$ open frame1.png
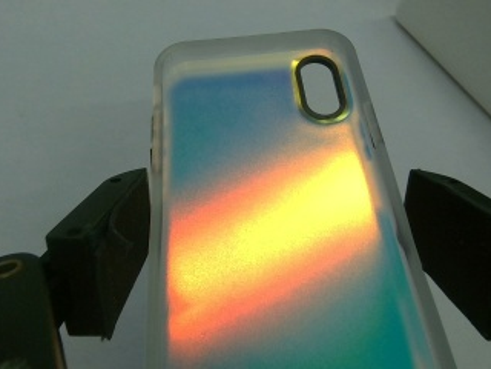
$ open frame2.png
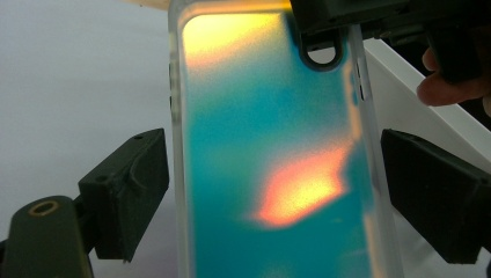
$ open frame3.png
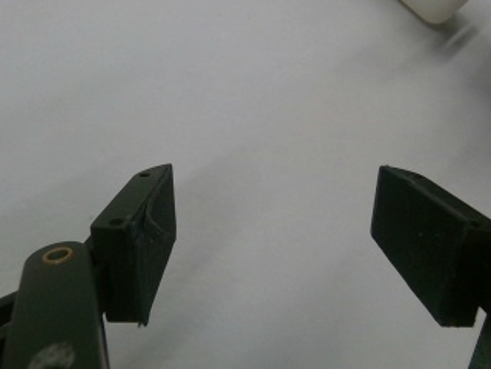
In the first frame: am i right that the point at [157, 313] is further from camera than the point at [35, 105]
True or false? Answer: false
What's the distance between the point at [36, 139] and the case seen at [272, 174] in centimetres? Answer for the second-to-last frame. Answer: 15.4 centimeters
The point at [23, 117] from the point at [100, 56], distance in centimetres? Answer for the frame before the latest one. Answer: 9.0 centimeters
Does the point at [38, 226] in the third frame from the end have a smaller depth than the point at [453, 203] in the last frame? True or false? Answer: false
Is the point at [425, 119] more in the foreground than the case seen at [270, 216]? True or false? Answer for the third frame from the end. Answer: false
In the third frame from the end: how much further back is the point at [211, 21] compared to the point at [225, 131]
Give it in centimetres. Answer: 18.1 centimeters
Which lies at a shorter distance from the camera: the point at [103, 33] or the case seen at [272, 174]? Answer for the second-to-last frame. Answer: the case seen at [272, 174]
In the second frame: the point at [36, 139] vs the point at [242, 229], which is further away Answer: the point at [36, 139]
